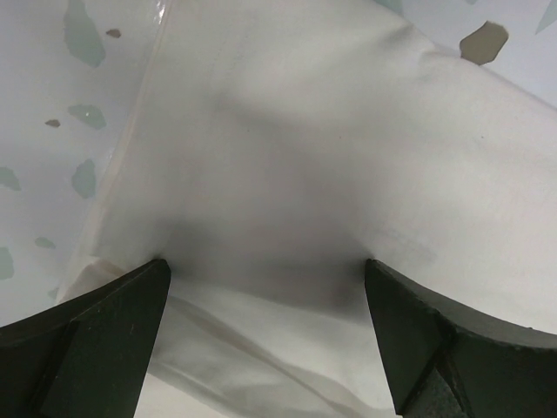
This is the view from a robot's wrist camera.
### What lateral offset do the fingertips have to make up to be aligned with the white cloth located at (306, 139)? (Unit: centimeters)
My estimate is 1.8 cm to the right.

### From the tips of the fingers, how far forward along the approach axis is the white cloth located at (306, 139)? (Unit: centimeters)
Around 3.3 cm forward.

